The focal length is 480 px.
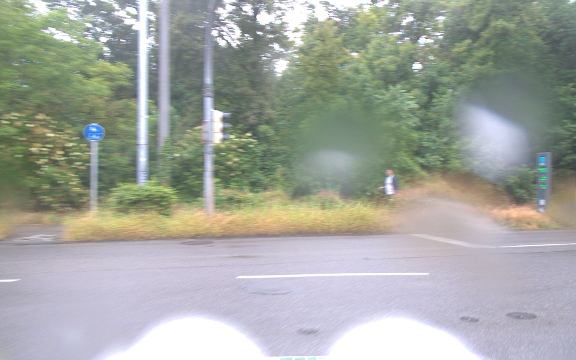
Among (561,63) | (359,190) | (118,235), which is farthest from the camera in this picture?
(561,63)

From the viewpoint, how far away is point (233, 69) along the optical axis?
2249 cm

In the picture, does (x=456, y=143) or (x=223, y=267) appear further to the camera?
(x=456, y=143)

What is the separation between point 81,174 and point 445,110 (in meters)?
16.6

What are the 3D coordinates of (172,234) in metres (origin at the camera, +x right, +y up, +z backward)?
(-2.99, -1.37, -12.06)

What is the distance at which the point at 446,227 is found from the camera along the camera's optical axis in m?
14.3

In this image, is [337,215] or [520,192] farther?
[520,192]

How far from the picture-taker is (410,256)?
930 cm

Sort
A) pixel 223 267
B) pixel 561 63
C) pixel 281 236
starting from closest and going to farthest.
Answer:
pixel 223 267 < pixel 281 236 < pixel 561 63

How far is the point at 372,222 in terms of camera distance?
1363 centimetres

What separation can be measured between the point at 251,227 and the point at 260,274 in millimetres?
5255

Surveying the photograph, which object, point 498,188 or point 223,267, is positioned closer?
point 223,267

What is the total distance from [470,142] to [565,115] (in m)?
5.96

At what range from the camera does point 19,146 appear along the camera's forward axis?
16239 millimetres

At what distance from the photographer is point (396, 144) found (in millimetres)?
22078

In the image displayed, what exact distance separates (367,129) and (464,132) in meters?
5.88

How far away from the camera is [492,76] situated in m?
21.4

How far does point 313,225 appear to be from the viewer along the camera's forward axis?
13.1m

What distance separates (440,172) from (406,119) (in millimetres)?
3048

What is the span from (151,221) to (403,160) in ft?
41.2

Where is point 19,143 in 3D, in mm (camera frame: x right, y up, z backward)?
(-9408, 1107, -16668)

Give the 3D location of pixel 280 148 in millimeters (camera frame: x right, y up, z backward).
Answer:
(-556, 1292, -23043)

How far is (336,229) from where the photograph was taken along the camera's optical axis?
1325cm
